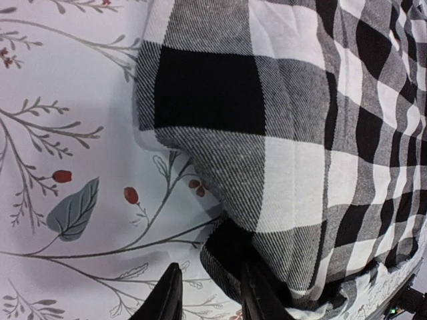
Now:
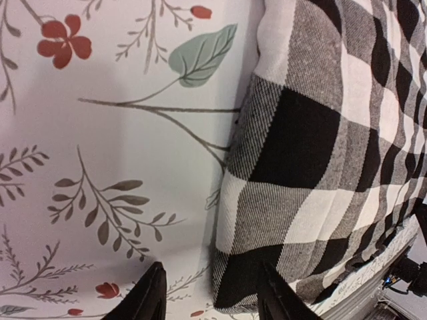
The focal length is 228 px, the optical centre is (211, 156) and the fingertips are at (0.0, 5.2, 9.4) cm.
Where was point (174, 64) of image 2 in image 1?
[51, 225]
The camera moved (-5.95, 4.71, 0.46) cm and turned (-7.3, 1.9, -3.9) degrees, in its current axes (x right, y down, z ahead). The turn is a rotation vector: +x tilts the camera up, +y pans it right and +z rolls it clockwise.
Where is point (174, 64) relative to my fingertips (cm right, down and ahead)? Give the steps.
Match in image 1: (51, 225)
Lens distortion: too large to triangulate
Estimated depth: about 7.4 cm
Right of the camera: about -1.3 cm
Down from the camera: about -3.2 cm
From the fingertips = (right, down, depth) - fingertips = (-1.3, -3.2, 7.4) - (0.0, 5.2, 9.4) = (-1.3, -8.4, -2.0) cm
Between the fingers? no
